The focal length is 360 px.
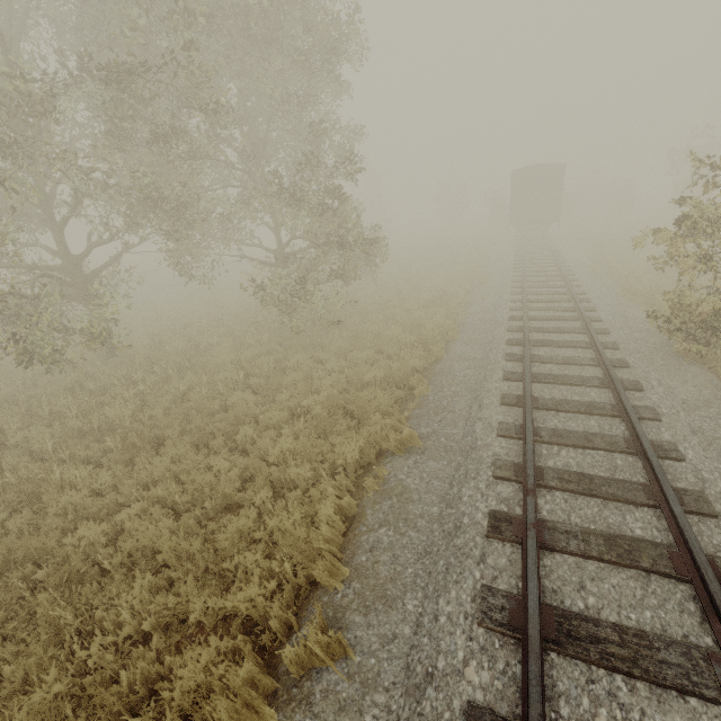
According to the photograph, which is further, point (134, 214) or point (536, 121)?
point (536, 121)

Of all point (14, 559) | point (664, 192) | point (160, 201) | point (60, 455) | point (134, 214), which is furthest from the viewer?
point (664, 192)

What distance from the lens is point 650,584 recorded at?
12.0 ft

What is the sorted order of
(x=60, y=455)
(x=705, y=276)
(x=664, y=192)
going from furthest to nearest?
(x=664, y=192) → (x=705, y=276) → (x=60, y=455)

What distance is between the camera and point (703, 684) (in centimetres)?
286

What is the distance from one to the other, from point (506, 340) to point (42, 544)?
10.1 metres

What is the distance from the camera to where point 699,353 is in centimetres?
816

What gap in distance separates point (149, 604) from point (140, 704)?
1005mm

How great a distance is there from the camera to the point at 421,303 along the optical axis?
15.4 m

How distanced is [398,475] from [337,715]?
299cm

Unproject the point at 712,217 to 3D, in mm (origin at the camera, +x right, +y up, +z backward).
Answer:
(6992, 2830, -7160)

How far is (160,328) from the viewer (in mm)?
16094

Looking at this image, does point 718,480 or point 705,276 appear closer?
point 718,480

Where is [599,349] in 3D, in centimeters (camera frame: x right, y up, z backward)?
(542, 24, -816)

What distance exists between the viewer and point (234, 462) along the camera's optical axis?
6957mm

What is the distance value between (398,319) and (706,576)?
10.6 metres

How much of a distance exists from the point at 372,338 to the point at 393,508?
7869 mm

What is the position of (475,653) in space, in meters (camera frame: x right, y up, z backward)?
(1.04, -2.65, -3.26)

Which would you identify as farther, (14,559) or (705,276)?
(705,276)

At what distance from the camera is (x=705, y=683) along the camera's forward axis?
2867 millimetres

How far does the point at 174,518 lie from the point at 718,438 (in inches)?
351

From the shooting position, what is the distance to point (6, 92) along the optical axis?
8109 millimetres

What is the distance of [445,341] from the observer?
11.3 metres
